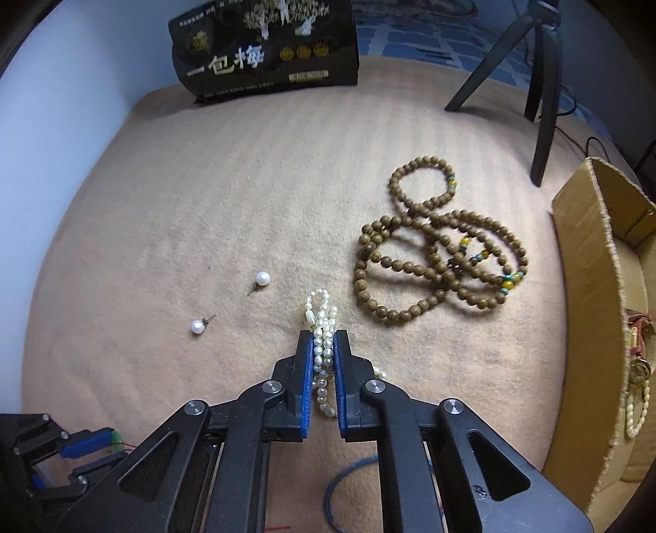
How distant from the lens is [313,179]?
0.588 ft

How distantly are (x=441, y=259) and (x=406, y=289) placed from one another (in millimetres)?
30

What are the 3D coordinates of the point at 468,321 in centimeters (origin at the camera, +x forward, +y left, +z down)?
(12.4, -8.2, 2.8)

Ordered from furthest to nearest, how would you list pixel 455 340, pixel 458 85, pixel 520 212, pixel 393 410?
pixel 458 85 → pixel 520 212 → pixel 455 340 → pixel 393 410

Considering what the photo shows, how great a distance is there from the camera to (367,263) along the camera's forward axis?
144mm

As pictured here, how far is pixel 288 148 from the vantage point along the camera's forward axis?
199mm

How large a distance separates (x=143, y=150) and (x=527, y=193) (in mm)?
451

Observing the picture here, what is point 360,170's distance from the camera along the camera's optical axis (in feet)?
0.58

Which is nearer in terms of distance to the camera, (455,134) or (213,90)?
(455,134)

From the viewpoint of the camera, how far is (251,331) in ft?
0.46

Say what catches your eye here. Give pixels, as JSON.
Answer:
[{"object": "bunched pearl necklace", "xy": [322, 324]}, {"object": "black snack bag", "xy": [267, 45]}, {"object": "cardboard box", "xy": [595, 320]}]

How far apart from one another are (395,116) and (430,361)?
0.21m

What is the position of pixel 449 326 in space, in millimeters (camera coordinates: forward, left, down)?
(125, -70, 30)

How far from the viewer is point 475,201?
0.15 metres

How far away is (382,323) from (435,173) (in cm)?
12.1

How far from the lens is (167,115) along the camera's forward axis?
11.44 inches

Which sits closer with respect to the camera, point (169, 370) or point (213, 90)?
point (169, 370)

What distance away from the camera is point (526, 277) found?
0.13m
